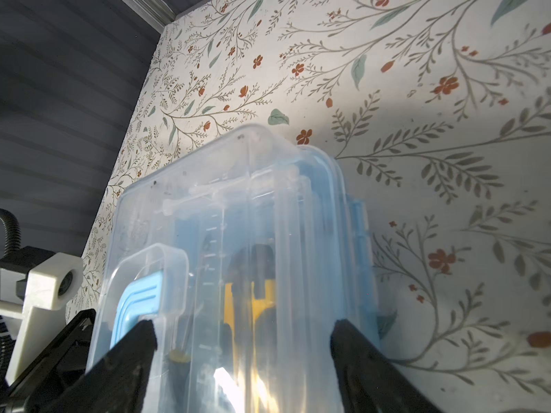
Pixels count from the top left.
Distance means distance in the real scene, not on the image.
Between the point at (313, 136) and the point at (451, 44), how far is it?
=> 11.0 cm.
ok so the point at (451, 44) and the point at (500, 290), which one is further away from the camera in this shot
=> The point at (451, 44).
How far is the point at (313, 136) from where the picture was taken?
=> 22.9 cm.
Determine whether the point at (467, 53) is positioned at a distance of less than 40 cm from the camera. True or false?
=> True.
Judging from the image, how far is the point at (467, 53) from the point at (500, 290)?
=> 14.5 cm.
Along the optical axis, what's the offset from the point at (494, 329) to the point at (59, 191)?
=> 34.2 cm.
